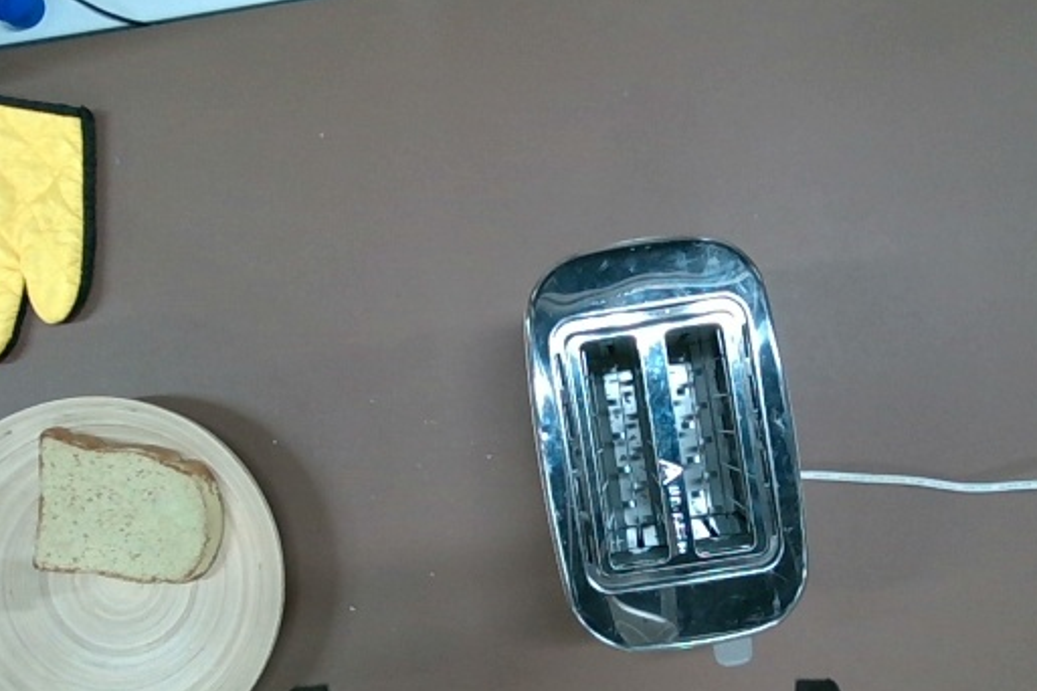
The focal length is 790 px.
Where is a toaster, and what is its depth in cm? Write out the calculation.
Pixel: (664, 439)
Endpoints: (630, 242), (702, 642)
Size in the image = √((702 - 630)² + (642 - 242)²) = 406 px
Physical size ≈ 24.7 cm
Distance from the camera = focal length · physical size / size in the image = 790 · 24.7 / 406 = 48.1 cm
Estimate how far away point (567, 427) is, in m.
0.475
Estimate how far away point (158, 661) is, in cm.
64.9
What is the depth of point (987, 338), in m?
0.648
